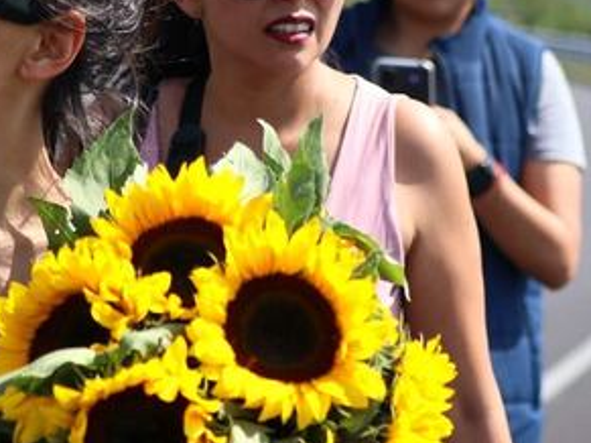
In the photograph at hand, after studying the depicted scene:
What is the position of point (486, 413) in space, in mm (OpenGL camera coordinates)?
(279, -280, -3697)

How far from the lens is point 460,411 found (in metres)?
3.69

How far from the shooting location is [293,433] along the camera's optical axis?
2790mm

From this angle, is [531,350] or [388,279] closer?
[388,279]

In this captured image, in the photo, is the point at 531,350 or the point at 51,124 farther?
the point at 531,350

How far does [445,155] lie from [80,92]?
0.69 m

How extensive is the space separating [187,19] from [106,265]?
1219 mm

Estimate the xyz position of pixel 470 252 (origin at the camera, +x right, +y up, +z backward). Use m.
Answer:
(0.25, -0.05, -3.69)

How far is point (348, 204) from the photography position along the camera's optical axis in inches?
143

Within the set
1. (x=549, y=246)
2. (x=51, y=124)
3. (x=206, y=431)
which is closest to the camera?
(x=206, y=431)

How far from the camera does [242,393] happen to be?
2706mm

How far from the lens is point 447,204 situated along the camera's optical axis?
369 centimetres

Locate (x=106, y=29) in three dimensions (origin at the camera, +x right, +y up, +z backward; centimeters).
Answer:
(-24, 25, -324)

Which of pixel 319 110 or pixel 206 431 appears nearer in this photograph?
pixel 206 431

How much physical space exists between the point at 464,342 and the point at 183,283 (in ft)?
2.96

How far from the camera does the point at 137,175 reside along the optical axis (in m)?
2.96

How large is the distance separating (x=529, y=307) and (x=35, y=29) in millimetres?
2151

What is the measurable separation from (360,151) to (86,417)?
1.11 metres

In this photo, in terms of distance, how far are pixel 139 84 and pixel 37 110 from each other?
16.2 inches

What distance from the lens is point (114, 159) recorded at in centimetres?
299

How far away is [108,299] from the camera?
276 centimetres

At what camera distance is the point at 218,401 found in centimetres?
270

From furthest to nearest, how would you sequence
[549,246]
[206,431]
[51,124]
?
1. [549,246]
2. [51,124]
3. [206,431]
